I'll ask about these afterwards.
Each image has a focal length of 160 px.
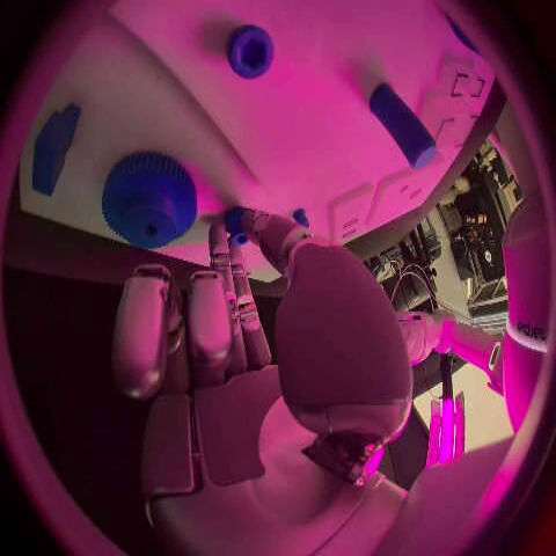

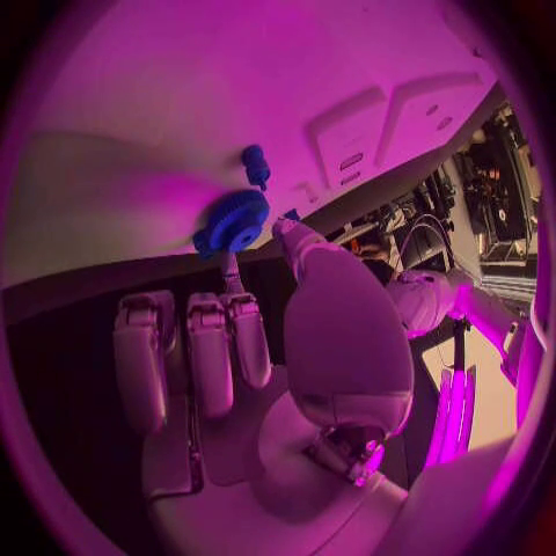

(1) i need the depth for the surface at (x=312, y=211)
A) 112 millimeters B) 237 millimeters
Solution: B
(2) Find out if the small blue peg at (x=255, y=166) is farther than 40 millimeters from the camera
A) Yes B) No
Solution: A
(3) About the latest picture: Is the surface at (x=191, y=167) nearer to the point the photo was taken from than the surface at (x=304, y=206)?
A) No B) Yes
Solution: B
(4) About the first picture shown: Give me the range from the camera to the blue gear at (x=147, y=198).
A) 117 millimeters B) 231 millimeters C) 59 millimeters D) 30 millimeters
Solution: C
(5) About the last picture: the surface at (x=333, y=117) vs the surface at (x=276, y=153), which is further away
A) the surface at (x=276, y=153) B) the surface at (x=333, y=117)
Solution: A
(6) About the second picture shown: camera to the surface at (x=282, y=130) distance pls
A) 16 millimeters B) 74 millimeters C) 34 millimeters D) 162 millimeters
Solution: B
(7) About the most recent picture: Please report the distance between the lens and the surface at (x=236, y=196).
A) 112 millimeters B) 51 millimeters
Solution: A
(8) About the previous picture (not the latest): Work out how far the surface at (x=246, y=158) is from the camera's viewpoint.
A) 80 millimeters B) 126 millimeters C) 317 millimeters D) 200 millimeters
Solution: A
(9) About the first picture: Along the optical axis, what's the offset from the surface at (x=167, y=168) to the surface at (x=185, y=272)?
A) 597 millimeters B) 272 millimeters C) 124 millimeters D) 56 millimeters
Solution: C
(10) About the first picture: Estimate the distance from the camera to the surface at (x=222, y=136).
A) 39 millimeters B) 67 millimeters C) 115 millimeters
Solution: B
